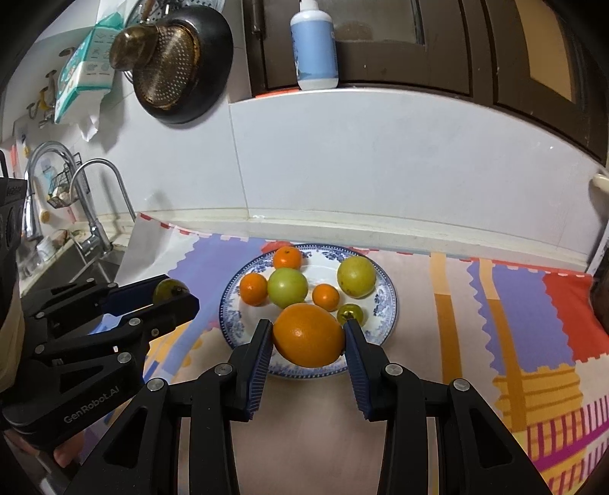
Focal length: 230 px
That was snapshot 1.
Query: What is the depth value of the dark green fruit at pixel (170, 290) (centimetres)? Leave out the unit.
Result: 13.8
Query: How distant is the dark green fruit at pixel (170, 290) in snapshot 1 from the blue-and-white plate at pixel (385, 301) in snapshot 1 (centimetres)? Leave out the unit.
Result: 22.8
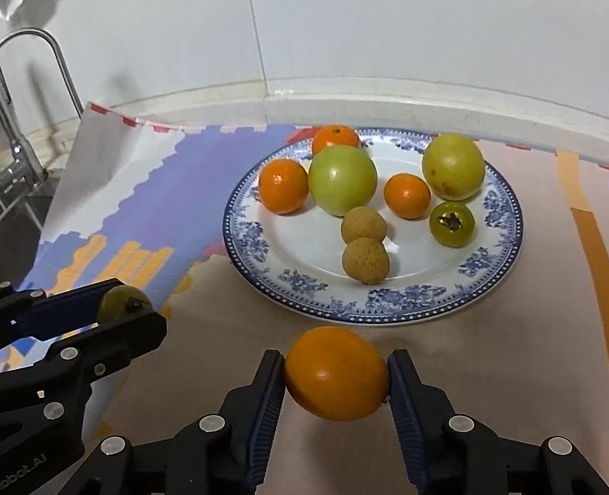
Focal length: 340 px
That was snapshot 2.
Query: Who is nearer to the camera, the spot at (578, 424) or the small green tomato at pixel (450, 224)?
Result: spot at (578, 424)
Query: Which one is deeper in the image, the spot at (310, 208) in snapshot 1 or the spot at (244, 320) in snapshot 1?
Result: spot at (310, 208) in snapshot 1
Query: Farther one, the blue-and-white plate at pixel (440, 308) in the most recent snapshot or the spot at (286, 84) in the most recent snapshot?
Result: spot at (286, 84) in the most recent snapshot
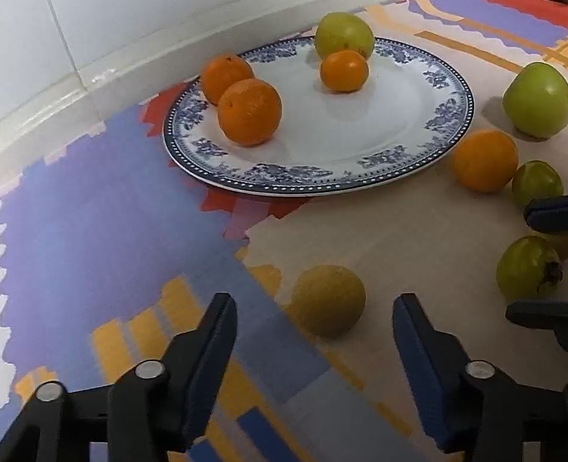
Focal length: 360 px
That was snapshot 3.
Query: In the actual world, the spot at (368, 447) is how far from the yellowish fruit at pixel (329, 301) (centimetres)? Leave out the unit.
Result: 5.5
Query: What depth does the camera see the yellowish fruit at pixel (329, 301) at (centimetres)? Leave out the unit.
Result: 12.6
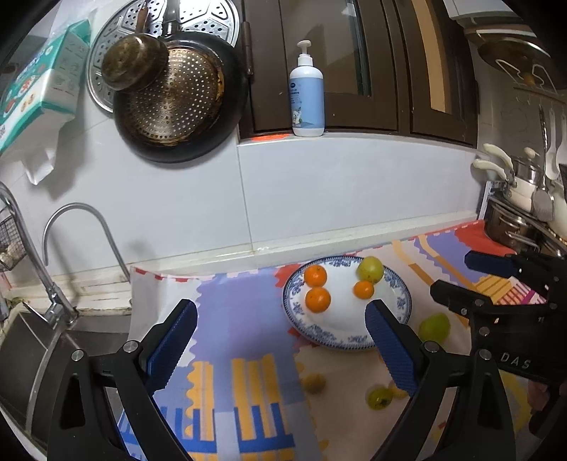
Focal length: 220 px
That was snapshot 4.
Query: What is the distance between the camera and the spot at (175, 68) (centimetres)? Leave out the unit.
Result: 20.5
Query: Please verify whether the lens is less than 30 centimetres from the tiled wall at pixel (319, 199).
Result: no
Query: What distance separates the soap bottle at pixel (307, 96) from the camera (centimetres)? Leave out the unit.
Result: 30.7
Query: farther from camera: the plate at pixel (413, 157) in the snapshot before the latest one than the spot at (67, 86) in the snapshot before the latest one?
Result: no
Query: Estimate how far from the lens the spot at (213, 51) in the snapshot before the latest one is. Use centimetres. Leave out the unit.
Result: 29.7
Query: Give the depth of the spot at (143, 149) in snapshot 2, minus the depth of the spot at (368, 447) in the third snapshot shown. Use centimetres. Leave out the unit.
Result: 29.7
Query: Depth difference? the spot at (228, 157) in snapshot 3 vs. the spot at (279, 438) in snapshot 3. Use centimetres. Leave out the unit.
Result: 9.1
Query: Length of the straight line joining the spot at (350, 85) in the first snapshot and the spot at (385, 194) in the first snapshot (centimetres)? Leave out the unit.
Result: 17.9
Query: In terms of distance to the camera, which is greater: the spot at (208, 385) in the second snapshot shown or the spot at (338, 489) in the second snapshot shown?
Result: spot at (208, 385) in the second snapshot shown
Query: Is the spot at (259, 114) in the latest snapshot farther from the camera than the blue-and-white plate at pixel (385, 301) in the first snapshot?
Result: yes
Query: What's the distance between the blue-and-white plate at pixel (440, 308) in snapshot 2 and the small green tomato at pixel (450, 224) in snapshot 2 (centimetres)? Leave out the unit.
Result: 5.7
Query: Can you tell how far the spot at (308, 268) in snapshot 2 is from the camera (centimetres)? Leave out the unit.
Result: 21.1
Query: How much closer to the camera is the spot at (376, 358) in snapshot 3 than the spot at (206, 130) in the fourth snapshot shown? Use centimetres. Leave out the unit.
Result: 14.5
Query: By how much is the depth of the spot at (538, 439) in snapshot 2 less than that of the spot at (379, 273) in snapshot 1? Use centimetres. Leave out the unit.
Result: 19.2
